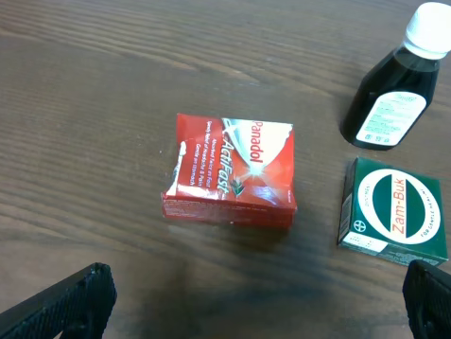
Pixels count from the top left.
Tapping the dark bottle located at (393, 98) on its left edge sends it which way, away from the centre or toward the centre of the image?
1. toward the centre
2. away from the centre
2
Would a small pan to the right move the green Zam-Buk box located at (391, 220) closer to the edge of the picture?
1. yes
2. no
2
